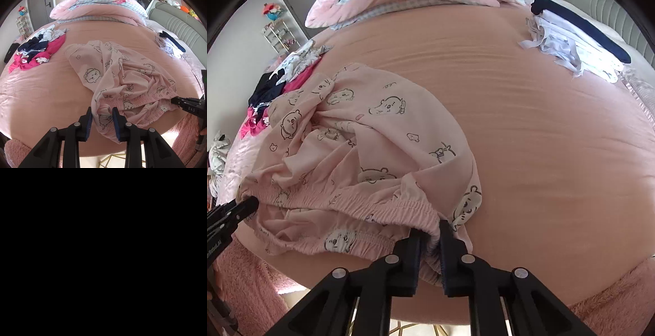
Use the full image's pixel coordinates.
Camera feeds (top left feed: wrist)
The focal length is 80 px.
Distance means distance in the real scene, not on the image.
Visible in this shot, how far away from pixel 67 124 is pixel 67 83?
0.102 meters

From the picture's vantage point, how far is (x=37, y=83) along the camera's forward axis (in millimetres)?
189

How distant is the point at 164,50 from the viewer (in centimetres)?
33.5

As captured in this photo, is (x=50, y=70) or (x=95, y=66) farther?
(x=50, y=70)

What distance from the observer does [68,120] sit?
14.8 cm

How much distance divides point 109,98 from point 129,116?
0.196 feet

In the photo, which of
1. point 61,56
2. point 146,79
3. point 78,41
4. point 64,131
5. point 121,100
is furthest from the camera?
point 78,41

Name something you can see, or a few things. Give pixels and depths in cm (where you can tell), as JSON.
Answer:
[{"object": "folded pink duvet", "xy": [98, 11]}, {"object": "grey headboard", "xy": [181, 24]}, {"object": "pink bed", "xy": [45, 90], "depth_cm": 18.0}]

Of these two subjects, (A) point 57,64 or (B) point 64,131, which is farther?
(A) point 57,64

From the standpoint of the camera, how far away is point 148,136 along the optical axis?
59mm

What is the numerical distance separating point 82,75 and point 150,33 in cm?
71.9

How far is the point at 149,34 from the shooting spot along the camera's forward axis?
0.453m

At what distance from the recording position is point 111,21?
0.561m

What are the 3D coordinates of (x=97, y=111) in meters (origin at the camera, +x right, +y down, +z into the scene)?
(-0.008, 0.036, 0.116)

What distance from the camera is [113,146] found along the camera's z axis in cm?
12.7

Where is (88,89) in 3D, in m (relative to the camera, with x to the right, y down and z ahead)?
(-0.034, 0.002, 0.187)

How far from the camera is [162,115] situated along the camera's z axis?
0.518 feet

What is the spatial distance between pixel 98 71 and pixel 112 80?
0.053 metres
